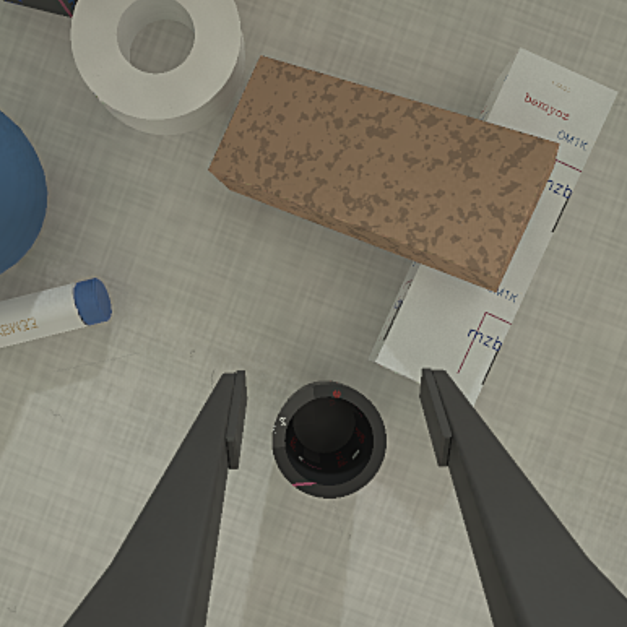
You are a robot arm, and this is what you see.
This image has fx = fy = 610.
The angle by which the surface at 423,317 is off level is 0 degrees.
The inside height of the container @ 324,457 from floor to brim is 5.1 cm.
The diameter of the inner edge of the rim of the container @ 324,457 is 3.1 cm.
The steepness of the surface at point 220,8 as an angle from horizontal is 0 degrees.
